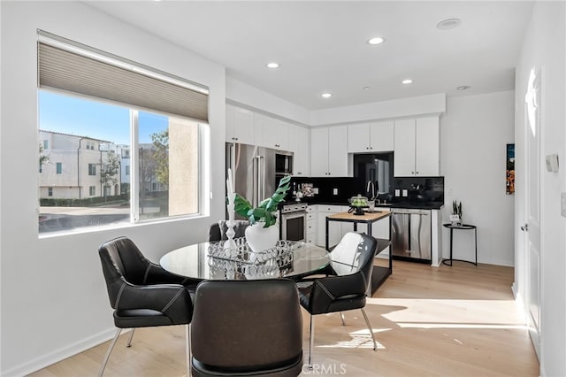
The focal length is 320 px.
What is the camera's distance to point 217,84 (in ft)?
12.0

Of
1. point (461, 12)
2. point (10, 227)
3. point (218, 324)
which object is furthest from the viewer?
point (461, 12)

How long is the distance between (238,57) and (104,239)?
222cm

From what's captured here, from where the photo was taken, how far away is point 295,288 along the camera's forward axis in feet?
4.66

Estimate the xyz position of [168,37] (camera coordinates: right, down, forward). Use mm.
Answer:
(-1064, -1401, 3016)

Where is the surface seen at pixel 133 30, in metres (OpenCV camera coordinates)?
(-1.30, -1.36, 2.81)

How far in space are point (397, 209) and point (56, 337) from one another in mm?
4605

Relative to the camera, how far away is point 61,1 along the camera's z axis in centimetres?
233

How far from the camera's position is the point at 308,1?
2.41 meters

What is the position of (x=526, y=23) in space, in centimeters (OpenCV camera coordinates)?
(205, -139, 273)

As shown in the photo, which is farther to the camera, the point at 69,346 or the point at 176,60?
the point at 176,60

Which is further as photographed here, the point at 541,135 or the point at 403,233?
the point at 403,233

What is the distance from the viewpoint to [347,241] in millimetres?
2666

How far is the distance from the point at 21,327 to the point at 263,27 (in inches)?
113

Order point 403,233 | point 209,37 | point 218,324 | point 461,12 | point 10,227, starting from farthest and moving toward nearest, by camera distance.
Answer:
point 403,233
point 209,37
point 461,12
point 10,227
point 218,324

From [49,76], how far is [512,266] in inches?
238

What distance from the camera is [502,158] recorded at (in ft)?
16.4

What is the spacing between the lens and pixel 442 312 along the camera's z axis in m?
3.19

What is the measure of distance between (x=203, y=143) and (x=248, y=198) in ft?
3.47

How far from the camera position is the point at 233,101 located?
4.24 meters

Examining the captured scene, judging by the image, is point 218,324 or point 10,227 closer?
point 218,324

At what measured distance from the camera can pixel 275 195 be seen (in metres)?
2.19

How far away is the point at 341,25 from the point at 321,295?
7.19 ft
